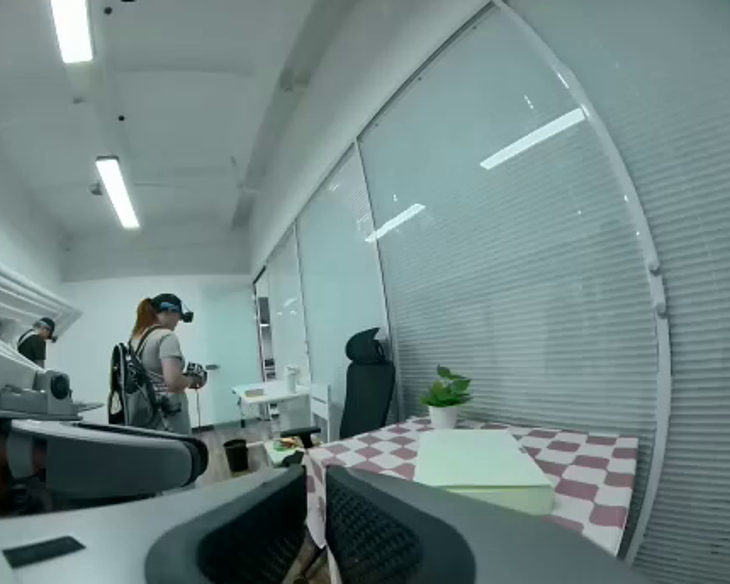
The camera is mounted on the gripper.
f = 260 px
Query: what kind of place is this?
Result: It looks like an office or lab room with glass partitions and blinds.
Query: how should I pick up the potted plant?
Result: Grip the pot gently, avoid the leaves, keep it upright
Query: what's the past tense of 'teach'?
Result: Taught
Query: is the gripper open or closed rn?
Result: It looks closed or nearly closed, with the two dark textured fingers almost touching.
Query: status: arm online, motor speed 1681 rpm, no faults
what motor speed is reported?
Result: 1681 rpm
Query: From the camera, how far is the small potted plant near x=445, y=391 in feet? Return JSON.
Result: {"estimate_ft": 2.7}
